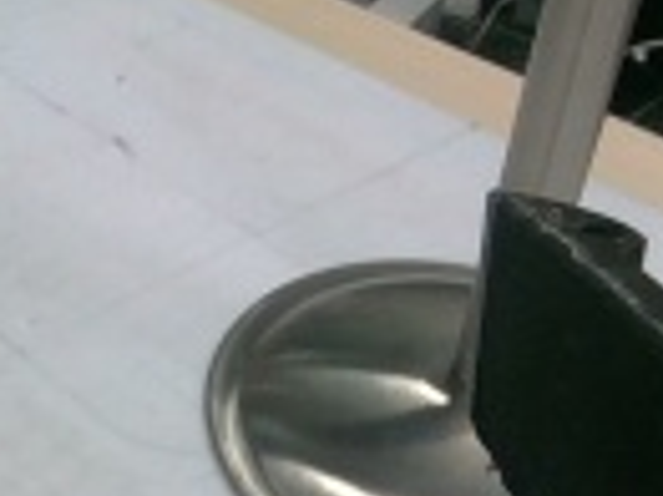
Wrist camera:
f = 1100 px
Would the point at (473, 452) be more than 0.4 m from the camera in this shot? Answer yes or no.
No.
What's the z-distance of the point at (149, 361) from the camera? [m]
0.324 m.
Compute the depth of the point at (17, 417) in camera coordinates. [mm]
296 mm.
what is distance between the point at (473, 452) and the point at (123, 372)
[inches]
3.9 in.
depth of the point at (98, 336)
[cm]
33.1 cm.
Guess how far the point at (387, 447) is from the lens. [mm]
302 mm.
